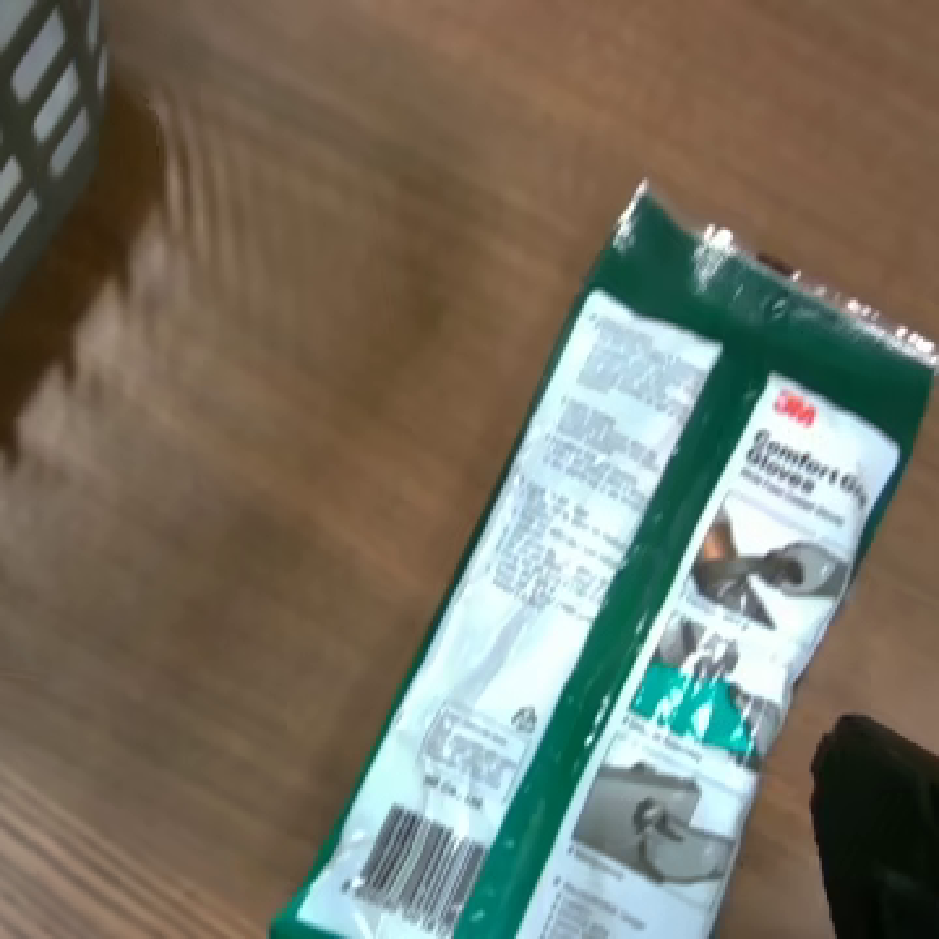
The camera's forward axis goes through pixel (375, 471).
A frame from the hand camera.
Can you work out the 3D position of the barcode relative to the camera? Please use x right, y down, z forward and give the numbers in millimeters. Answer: (14, 129, 271)
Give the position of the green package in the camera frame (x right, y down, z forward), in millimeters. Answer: (55, 116, 280)
